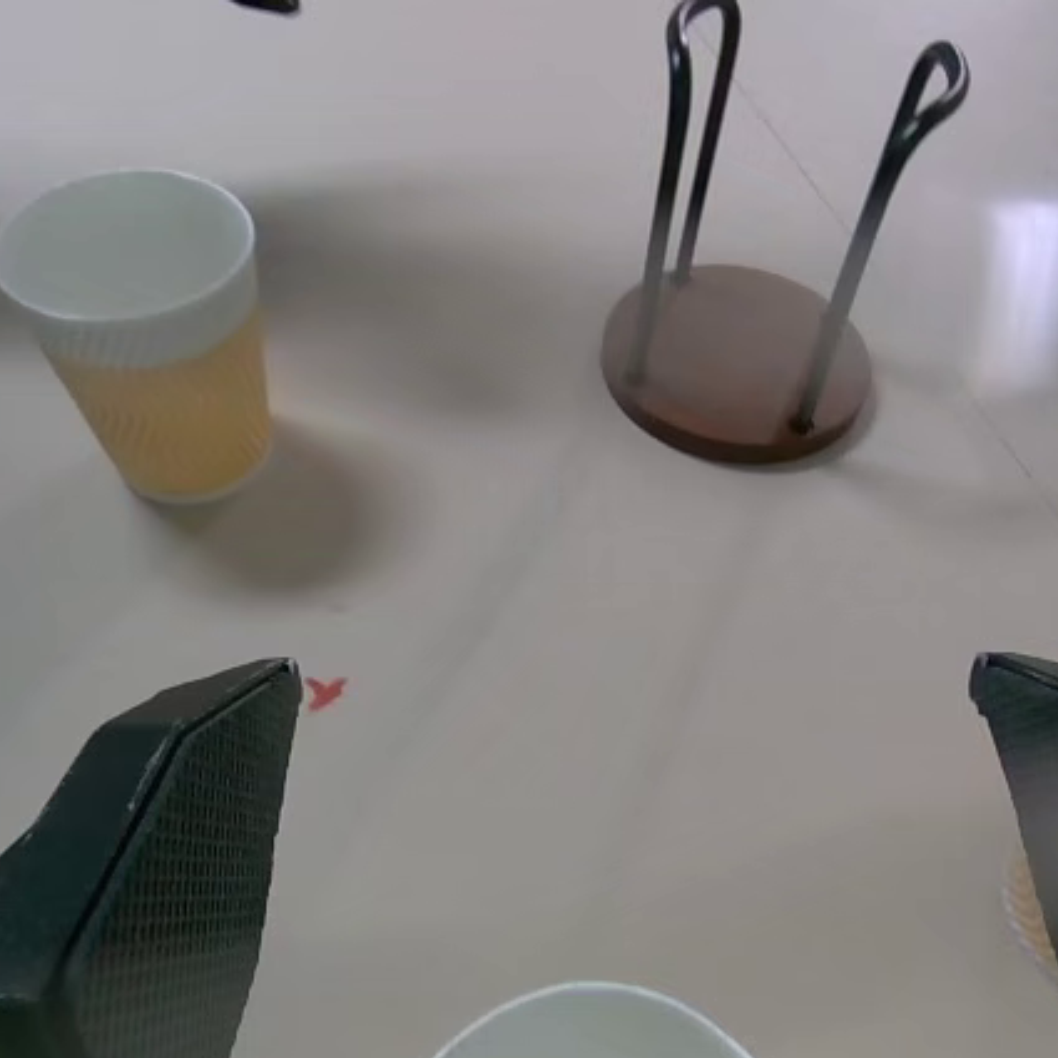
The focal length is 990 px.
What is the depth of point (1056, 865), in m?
0.087
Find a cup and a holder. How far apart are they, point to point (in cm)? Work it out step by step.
Cup: pixel (128, 262), depth ≈ 29.5 cm
Holder: pixel (743, 367), depth ≈ 36.9 cm
Difference across the image ≈ 20.1 cm
Depth difference = 36.9 - 29.5 = 7.4 cm
Distance = sqrt(difference across the image^2 + depth difference^2) = sqrt(20.1^2 + 7.4^2) = 21.4 cm
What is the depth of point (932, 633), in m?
0.313
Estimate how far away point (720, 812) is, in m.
0.273
